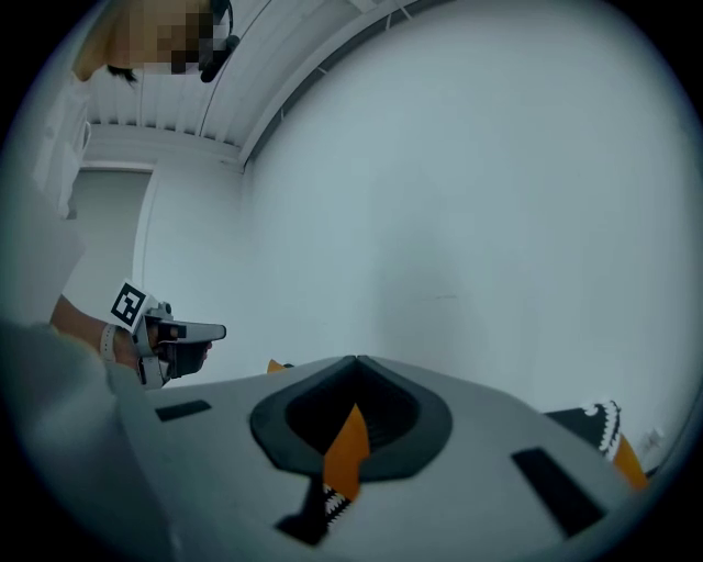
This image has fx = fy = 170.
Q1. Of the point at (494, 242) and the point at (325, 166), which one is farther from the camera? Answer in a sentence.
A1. Between the point at (494, 242) and the point at (325, 166), the one that lies farther from the camera is the point at (325, 166).

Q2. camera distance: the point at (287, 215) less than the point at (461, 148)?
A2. No

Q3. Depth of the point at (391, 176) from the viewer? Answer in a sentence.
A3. The point at (391, 176) lies at roughly 52.2 centimeters from the camera.

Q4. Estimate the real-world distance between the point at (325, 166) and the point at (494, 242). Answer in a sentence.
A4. The segment joining the point at (325, 166) and the point at (494, 242) has a length of 79.7 centimeters.

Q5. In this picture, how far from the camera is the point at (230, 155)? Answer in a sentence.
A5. Looking through the camera, the point at (230, 155) is about 135.3 centimeters away.

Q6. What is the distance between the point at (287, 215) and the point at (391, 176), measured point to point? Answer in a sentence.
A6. A straight line from the point at (287, 215) to the point at (391, 176) would be 71.0 centimeters long.

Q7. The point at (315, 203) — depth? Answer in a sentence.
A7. The estimated depth of the point at (315, 203) from the camera is 78.0 centimeters.

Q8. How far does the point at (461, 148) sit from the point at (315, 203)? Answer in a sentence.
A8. The estimated distance from the point at (461, 148) to the point at (315, 203) is 65.9 centimeters.

